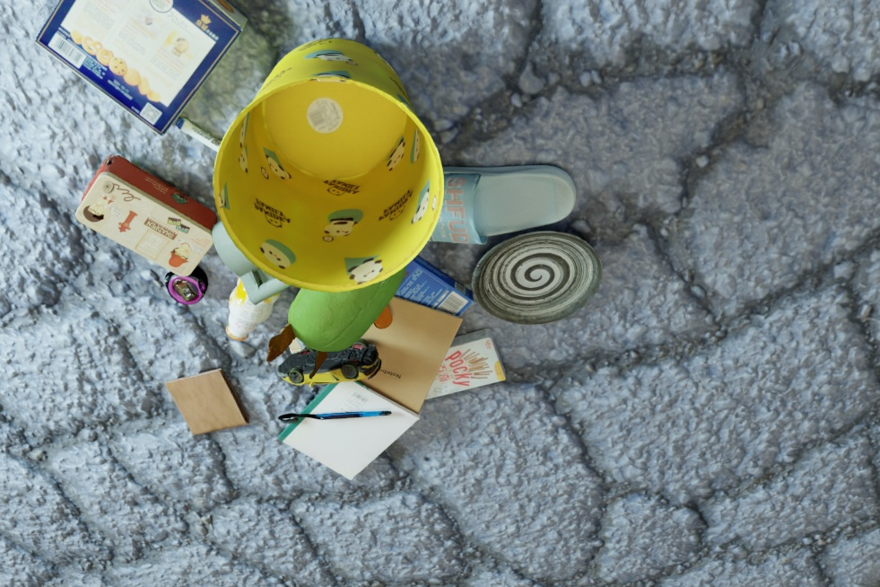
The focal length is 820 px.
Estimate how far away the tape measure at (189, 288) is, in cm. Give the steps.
Edges: (164, 284), (208, 284)
Real size across the view ≈ 6.4 cm
Size in the image = 208 − 164 = 44 px
Distance from the camera = focal length × real size / size in the image = 820 × 6.4 / 44 = 119.3 cm
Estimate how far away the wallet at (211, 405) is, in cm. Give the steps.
Edges: (165, 384), (247, 423)
Real size across the view ≈ 14.5 cm
Size in the image = √((247 − 165)² + (423 − 384)²) = 91 px
Distance from the camera = focal length × real size / size in the image = 820 × 14.5 / 91 = 130.7 cm
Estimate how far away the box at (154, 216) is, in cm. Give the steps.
Edges: (89, 182), (208, 251)
Real size across the view ≈ 18.4 cm
Size in the image = √((208 − 89)² + (251 − 182)²) = 138 px
Distance from the camera = focal length × real size / size in the image = 820 × 18.4 / 138 = 109.3 cm
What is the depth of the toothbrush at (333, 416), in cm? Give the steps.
Edges: (277, 418), (388, 415)
Real size across the view ≈ 17.4 cm
Size in the image = √((388 − 277)² + (418 − 415)²) = 111 px
Distance from the camera = focal length × real size / size in the image = 820 × 17.4 / 111 = 128.5 cm
